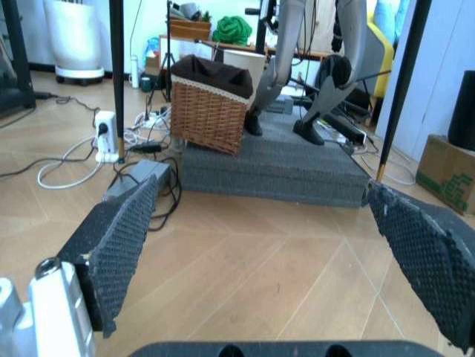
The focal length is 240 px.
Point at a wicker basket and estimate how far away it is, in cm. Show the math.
Pixel: (208, 114)
Edge pixels: (172, 105), (242, 127)
Apparent size = √((242 − 172)² + (127 − 105)²) = 73 px
Real size ≈ 27.9 cm
Depth = focal length × real size / apparent size = 240 × 27.9 / 73 = 91.7 cm
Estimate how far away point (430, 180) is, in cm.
121.4
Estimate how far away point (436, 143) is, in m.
1.189
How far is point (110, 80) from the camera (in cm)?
239.4
